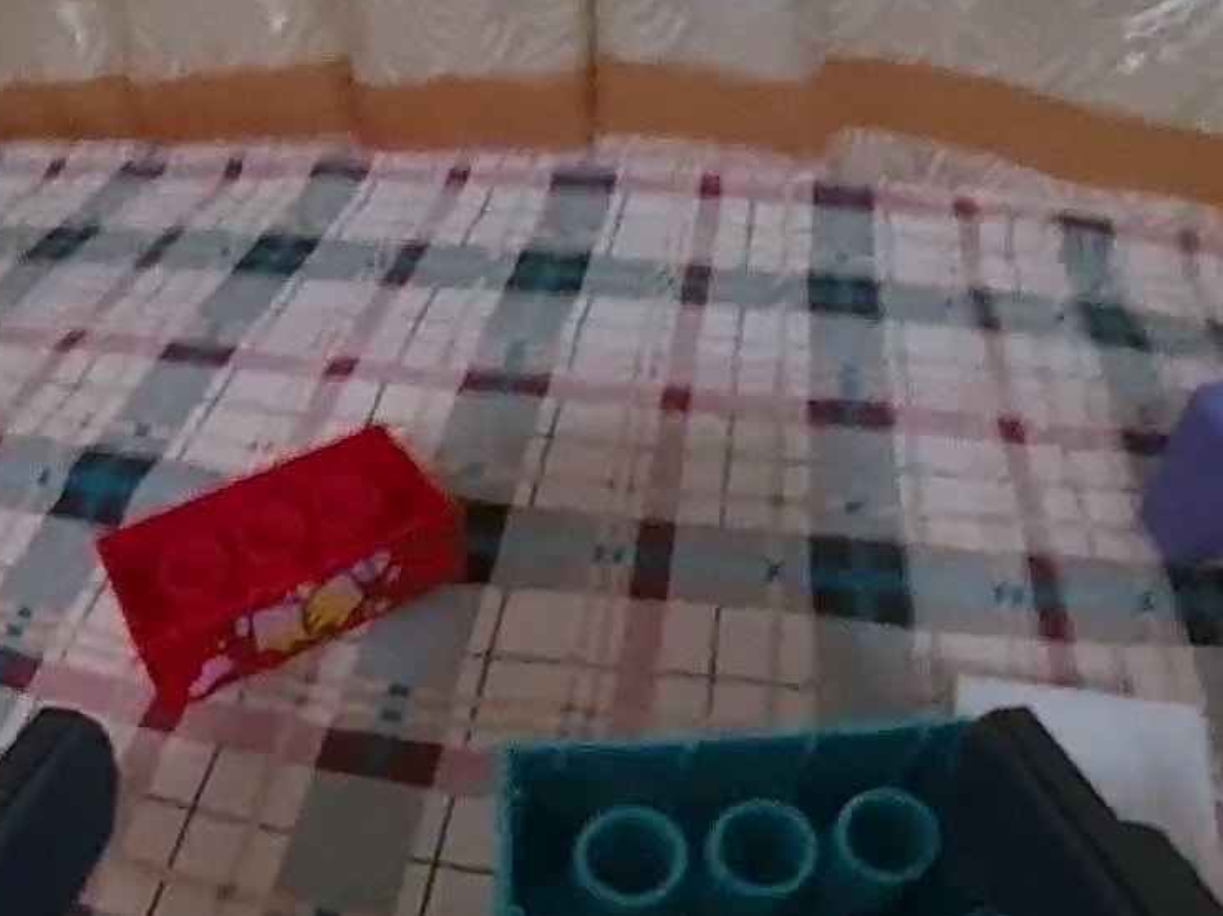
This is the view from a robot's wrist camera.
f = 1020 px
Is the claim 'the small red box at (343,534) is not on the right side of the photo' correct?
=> yes
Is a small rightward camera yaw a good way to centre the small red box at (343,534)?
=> no
